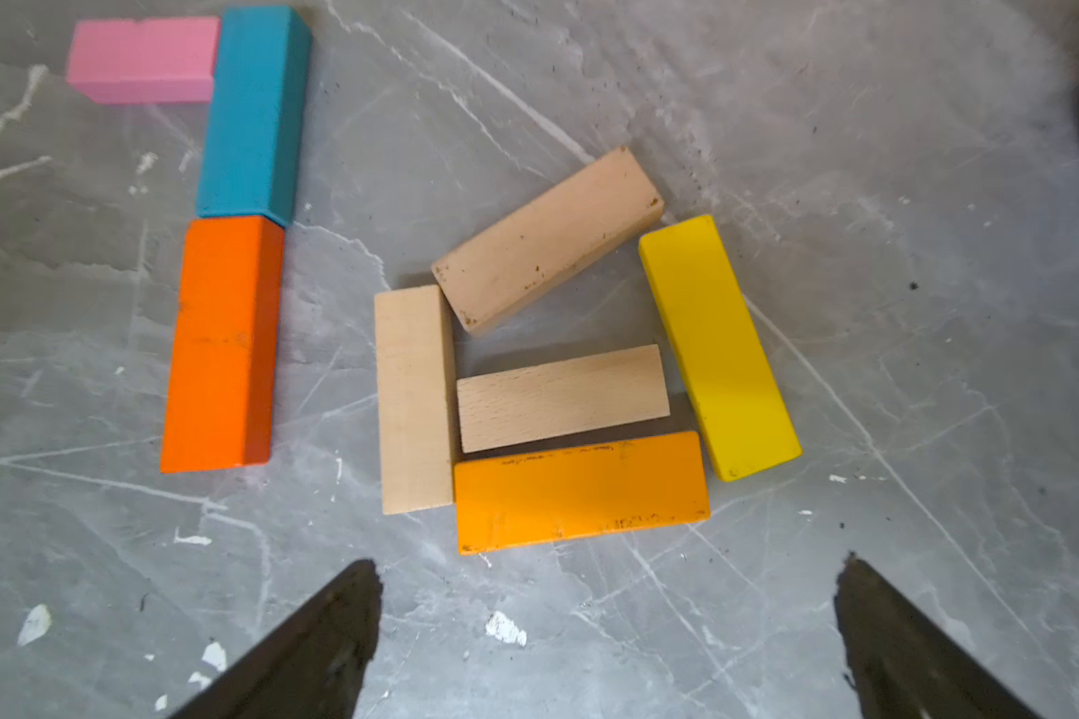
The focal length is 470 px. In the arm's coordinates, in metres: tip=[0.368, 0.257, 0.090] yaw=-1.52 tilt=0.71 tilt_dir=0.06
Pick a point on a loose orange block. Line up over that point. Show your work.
Loose orange block: pixel (581, 493)
Spot straight below the gripper: (603, 529)
Error right in the image ≈ -0.007 m
Error up in the image ≈ 0.011 m
Image right, in the arm's axes = (cos(yaw), sin(yaw)) = (cos(-1.52), sin(-1.52)) = (0.051, -0.999)
Image up, in the arm's axes = (-sin(yaw), cos(yaw)) = (0.999, 0.051)
Move = error right × image right + error up × image up = -0.007 × (0.051, -0.999) + 0.011 × (0.999, 0.051) = (0.011, 0.008) m
Goal = tip + move = (0.368, 0.257) + (0.011, 0.008) = (0.379, 0.265) m
Length of the move = √(0.011² + 0.008²) = 0.014 m
Already lined up (within 0.02 m)? 0.014 < 0.02, so yes
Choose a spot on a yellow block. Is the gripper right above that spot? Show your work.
Yellow block: pixel (718, 346)
Spot straight below the gripper: (603, 529)
Error right in the image ≈ 0.044 m
Error up in the image ≈ 0.062 m
Image right, in the arm's axes = (cos(yaw), sin(yaw)) = (cos(-1.52), sin(-1.52)) = (0.051, -0.999)
Image up, in the arm's axes = (-sin(yaw), cos(yaw)) = (0.999, 0.051)
Move = error right × image right + error up × image up = 0.044 × (0.051, -0.999) + 0.062 × (0.999, 0.051) = (0.064, -0.041) m
Goal = tip + move = (0.368, 0.257) + (0.064, -0.041) = (0.432, 0.216) m
Length of the move = √(0.064² + (-0.041)²) = 0.076 m
Lined up (within 0.02 m)? 0.076 ≥ 0.02, so no
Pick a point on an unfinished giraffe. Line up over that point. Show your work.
Unfinished giraffe: pixel (253, 112)
Spot straight below the gripper: (603, 529)
Error right in the image ≈ -0.147 m
Error up in the image ≈ 0.153 m
Image right, in the arm's axes = (cos(yaw), sin(yaw)) = (cos(-1.52), sin(-1.52)) = (0.051, -0.999)
Image up, in the arm's axes = (-sin(yaw), cos(yaw)) = (0.999, 0.051)
Move = error right × image right + error up × image up = -0.147 × (0.051, -0.999) + 0.153 × (0.999, 0.051) = (0.145, 0.155) m
Goal = tip + move = (0.368, 0.257) + (0.145, 0.155) = (0.513, 0.412) m
Length of the move = √(0.145² + 0.155²) = 0.212 m
Already lined up (within 0.02 m)? 0.212 ≥ 0.02, so no
